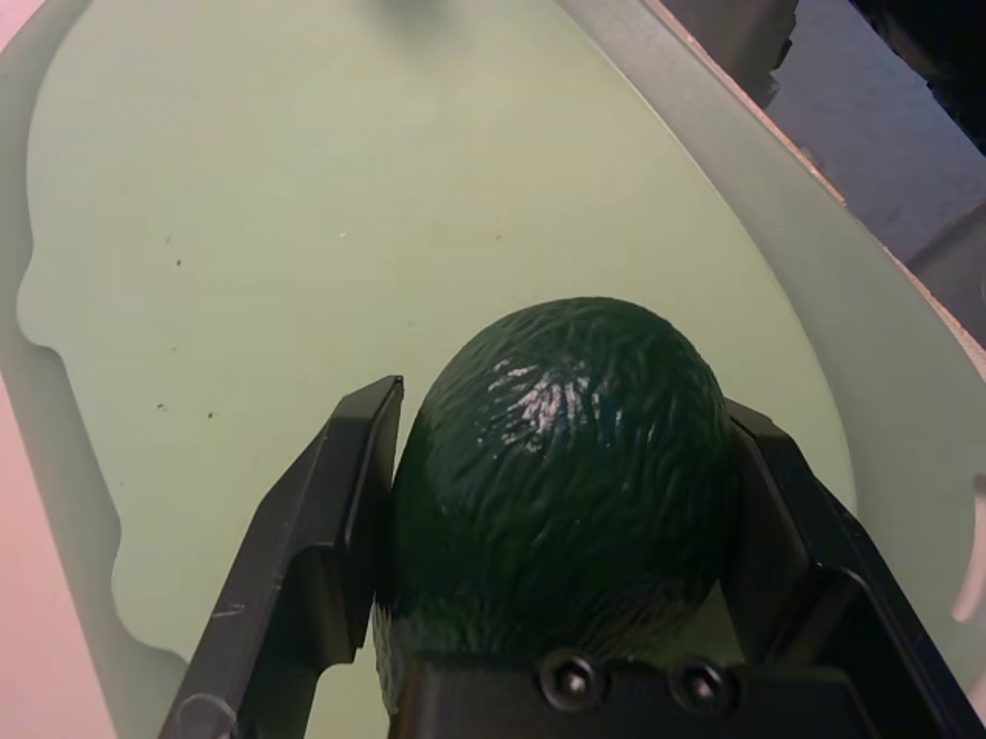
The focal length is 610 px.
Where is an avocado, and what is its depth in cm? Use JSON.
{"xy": [563, 504], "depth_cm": 8.4}
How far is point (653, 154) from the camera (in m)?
0.150
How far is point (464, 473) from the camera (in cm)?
8.8
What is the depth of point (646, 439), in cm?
8.6
